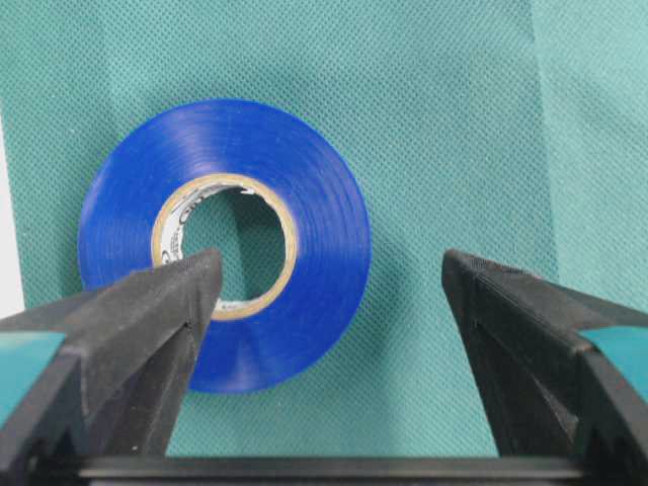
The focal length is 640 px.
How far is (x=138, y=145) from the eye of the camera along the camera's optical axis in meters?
0.159

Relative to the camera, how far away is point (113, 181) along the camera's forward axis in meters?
0.159

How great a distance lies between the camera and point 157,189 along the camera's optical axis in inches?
6.26

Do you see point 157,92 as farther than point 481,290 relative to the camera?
Yes

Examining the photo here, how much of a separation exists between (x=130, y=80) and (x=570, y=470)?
0.475ft

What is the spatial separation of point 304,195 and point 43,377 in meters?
0.082

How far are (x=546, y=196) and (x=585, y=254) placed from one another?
19mm

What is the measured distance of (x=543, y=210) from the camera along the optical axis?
6.84 inches

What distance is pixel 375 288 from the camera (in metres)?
0.176

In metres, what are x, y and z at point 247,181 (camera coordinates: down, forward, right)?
(-0.014, 0.159, -0.016)

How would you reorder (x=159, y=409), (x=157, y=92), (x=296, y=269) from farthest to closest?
1. (x=157, y=92)
2. (x=296, y=269)
3. (x=159, y=409)

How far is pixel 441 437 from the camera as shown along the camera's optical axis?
17.5 centimetres

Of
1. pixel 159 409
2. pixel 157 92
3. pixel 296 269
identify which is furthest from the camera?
pixel 157 92

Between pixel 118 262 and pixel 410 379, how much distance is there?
8.3 centimetres

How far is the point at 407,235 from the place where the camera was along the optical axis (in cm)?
17.5

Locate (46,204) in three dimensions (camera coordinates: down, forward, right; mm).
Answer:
(-10, 179, -74)

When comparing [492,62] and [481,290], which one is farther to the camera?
[492,62]

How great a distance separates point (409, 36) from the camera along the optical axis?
175 mm

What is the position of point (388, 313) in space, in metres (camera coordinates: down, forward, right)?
(0.020, 0.176, 0.020)

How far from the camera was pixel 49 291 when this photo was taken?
178 mm

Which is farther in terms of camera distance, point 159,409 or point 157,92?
point 157,92

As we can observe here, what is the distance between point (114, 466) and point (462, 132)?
12.7 centimetres

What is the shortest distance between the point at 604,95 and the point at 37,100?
155 millimetres
